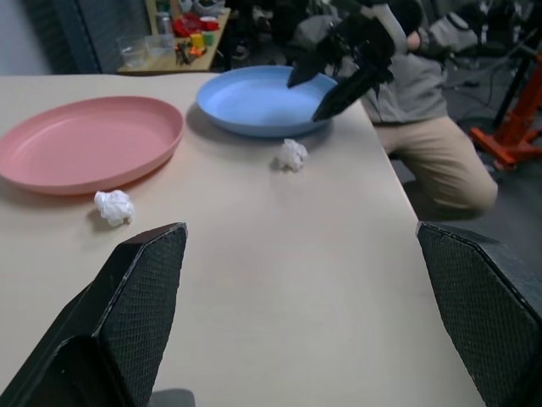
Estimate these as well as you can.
1. Camera-to-spot at pixel [168, 169] range (meters)? Digits only.
0.346
2. distance camera the spot at pixel [114, 121]
In meters, please. Digits only.
0.416
3. Let me know the depth of the spot at pixel [136, 158]. In meters, please. Digits only.
0.352
4. Along the viewing direction, how far away is the spot at pixel [400, 142] (meters)? Digits only.
0.889
